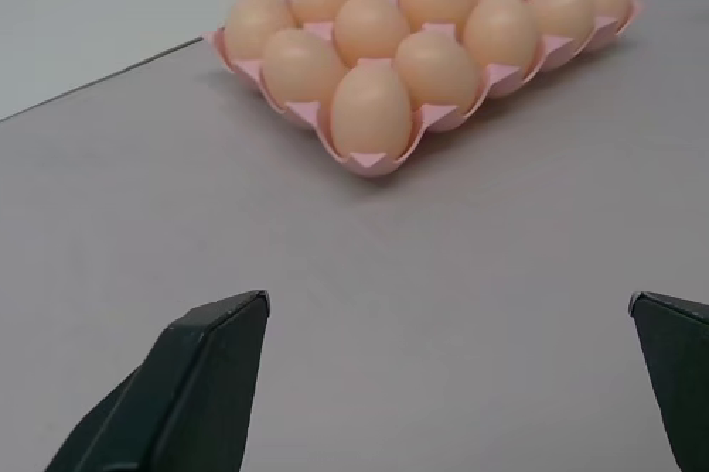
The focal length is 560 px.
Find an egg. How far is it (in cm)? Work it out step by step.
Position in the image: (371, 113)
Endpoints: (330, 110), (411, 110)
Size in the image = 411 - 330 = 81 px
True size ~ 3.7 cm
Distance = focal length * true size / size in the image = 560 * 3.7 / 81 = 25.6 cm
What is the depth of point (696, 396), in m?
0.083
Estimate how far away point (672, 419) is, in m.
0.090
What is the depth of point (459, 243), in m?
0.252
